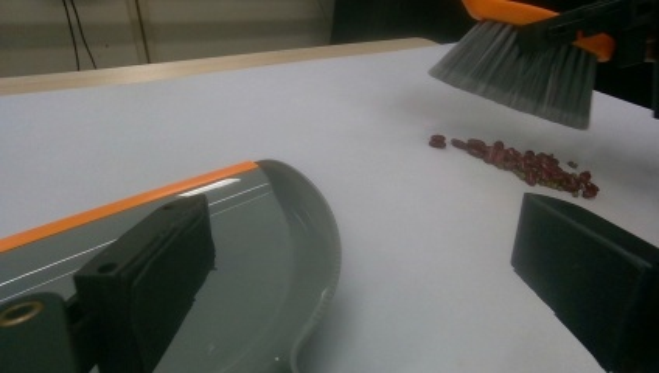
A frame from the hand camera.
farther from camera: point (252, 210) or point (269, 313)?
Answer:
point (252, 210)
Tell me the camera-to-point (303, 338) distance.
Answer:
about 13 cm
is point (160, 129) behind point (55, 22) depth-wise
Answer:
no
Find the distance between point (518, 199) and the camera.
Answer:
about 27 cm
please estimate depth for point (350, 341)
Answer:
about 16 cm
